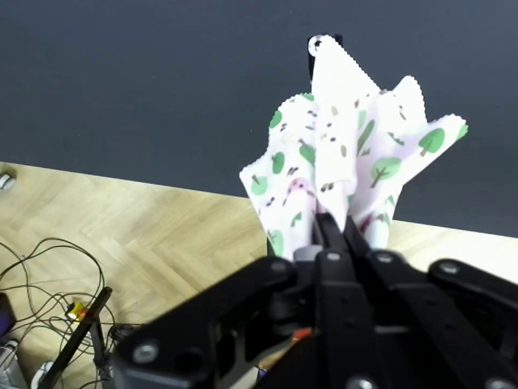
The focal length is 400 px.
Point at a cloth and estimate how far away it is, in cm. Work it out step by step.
Pixel: (355, 141)
Opposite edges: (269, 125), (399, 195)
Size in the image = sqrt((399 - 269)^2 + (195 - 125)^2) = 148 px
Actual size ≈ 6.9 cm
Distance = focal length * actual size / size in the image = 400 * 6.9 / 148 = 18.6 cm
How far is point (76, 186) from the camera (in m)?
1.701
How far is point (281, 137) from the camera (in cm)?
18.7
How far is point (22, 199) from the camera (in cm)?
177.7
